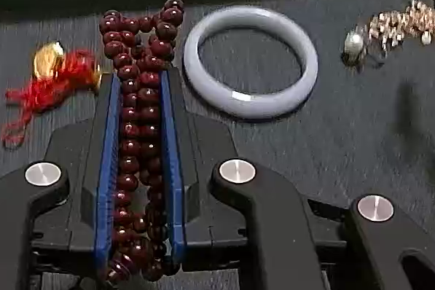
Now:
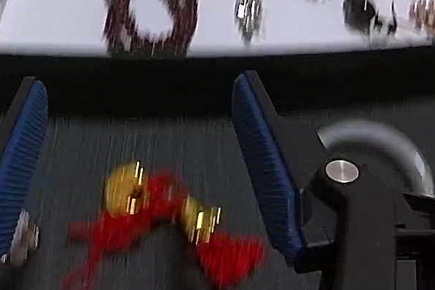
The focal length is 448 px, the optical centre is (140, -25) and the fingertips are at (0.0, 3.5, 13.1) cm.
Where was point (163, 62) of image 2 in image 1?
out of view
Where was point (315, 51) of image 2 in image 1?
out of view
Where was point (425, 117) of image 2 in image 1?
[312, 8]
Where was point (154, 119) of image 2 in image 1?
[75, 17]
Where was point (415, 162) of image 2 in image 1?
[301, 38]
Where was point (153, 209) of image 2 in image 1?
[70, 72]
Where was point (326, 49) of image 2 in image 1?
out of view
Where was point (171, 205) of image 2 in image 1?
[85, 71]
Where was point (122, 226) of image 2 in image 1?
[45, 88]
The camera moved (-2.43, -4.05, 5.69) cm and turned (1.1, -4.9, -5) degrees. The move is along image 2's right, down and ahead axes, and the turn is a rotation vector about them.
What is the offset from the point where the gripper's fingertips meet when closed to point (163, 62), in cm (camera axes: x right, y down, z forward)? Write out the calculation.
Match in image 1: out of view, so can't triangulate
Depth: about 18.3 cm
Right of the camera = (x - centre x) * depth / focal length = (163 - 140) * 18.3 / 448 = 0.9 cm
Down from the camera = (y - centre y) * depth / focal length = (62 - (-25)) * 18.3 / 448 = 3.6 cm
Offset = (right, down, depth) - fingertips = (0.9, 3.6, 18.3) - (0.0, 3.5, 13.1) = (0.9, 0.1, 5.2) cm
Between the fingers? no
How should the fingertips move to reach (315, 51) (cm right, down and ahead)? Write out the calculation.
Match in image 1: out of view, so can't triangulate
Depth: about 18.2 cm
Right of the camera: about 7.6 cm
Down from the camera: about 3.3 cm
Offset = (right, down, depth) - fingertips = (7.6, 3.3, 18.2) - (0.0, 3.5, 13.1) = (7.6, -0.2, 5.1) cm
Between the fingers? no
